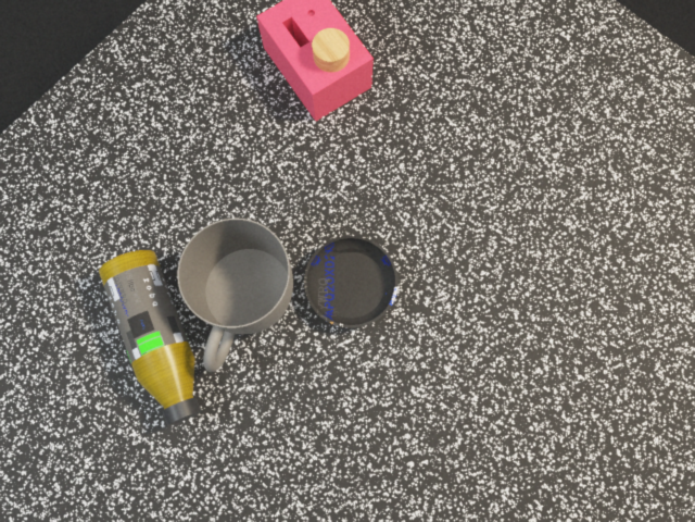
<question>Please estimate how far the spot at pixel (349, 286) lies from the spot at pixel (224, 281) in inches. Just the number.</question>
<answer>4.6</answer>
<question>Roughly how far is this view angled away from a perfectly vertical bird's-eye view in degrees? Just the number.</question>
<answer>13</answer>
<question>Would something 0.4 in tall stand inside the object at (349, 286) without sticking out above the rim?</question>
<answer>Yep.</answer>
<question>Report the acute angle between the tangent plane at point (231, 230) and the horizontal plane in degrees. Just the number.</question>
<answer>88</answer>
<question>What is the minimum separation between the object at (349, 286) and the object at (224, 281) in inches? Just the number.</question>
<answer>0.4</answer>
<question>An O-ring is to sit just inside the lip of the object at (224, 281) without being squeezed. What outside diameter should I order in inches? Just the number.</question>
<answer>3.5</answer>
